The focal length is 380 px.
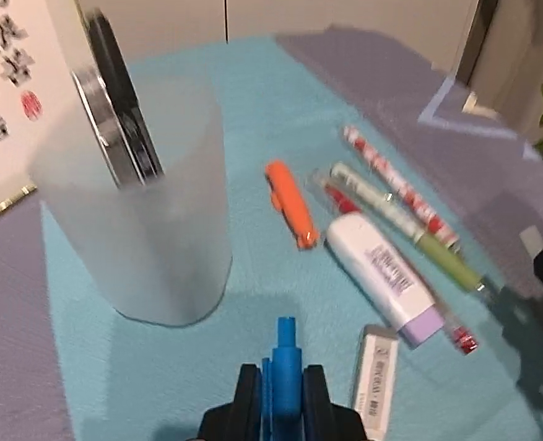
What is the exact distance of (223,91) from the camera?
32.2cm

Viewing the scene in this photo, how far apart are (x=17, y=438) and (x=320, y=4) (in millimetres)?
690

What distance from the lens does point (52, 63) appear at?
226 mm

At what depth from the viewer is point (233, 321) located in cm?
18.1

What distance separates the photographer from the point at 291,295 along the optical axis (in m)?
0.190

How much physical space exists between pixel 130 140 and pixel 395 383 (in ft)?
0.525

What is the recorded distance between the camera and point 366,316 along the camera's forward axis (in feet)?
0.597

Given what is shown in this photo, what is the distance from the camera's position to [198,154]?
12.0cm

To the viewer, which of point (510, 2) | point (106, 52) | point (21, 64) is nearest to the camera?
point (106, 52)

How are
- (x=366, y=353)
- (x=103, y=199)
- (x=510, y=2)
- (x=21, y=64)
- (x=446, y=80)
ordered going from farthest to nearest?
1. (x=510, y=2)
2. (x=446, y=80)
3. (x=21, y=64)
4. (x=366, y=353)
5. (x=103, y=199)

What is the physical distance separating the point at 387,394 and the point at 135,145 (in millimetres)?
152

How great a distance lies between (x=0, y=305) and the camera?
181 millimetres

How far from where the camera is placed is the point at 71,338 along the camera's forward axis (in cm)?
17.1

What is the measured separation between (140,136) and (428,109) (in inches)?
10.45

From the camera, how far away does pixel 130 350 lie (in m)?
0.168

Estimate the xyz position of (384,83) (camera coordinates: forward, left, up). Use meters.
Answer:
(0.345, -0.107, 0.137)

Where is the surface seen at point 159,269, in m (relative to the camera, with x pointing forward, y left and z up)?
(0.140, 0.043, -0.018)

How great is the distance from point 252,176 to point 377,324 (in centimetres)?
12.4

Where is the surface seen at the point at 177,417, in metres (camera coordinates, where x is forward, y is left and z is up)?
(0.147, 0.043, -0.085)

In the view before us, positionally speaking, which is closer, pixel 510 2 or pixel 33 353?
pixel 33 353

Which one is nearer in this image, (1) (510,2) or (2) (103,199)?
(2) (103,199)

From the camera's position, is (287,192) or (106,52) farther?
(287,192)

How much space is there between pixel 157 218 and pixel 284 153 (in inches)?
6.16
